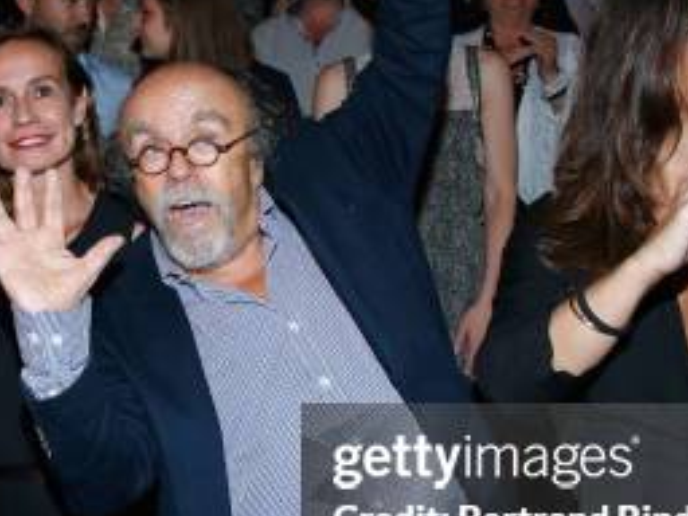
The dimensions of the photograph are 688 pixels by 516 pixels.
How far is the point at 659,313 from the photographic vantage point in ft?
7.11

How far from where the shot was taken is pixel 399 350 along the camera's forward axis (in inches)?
87.0

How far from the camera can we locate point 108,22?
4834 millimetres

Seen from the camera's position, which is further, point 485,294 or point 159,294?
point 485,294

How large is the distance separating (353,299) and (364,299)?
19 mm

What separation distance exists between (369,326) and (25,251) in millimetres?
572

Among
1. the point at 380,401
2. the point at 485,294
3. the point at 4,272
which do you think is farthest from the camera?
the point at 485,294

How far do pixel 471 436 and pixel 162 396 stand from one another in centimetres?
51

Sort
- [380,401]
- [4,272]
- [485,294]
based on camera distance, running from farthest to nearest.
1. [485,294]
2. [380,401]
3. [4,272]

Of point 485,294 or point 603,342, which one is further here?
point 485,294

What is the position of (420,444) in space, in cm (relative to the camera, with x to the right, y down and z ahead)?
(12, 29, 222)

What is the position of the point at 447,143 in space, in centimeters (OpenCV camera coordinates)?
(26, -29, 374)

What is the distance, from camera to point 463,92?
3.74 m

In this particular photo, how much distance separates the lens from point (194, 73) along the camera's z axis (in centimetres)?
225

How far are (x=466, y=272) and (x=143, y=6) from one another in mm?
1109

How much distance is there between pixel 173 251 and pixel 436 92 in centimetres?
61

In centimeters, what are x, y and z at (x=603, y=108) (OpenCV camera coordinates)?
(40, -23, 230)

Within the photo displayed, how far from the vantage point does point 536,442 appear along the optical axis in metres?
2.21

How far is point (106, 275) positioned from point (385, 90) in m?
0.61

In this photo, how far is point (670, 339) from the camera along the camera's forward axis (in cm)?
216

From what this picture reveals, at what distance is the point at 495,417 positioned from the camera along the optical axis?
7.24 ft

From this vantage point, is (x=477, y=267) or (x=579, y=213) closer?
(x=579, y=213)

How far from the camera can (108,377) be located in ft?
6.51
